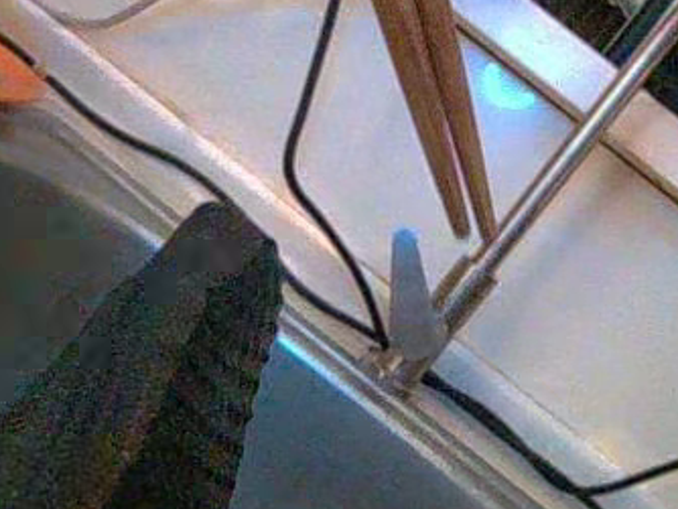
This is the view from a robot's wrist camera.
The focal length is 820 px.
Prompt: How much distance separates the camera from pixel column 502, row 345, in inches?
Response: Approximately 20.6 in.

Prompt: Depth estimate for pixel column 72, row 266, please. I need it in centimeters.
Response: It's about 43.3 cm away.

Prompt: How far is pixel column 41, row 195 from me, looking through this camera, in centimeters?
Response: About 41.7 cm.

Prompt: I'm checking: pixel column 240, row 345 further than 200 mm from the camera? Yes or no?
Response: no

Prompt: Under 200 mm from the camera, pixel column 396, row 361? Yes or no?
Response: no

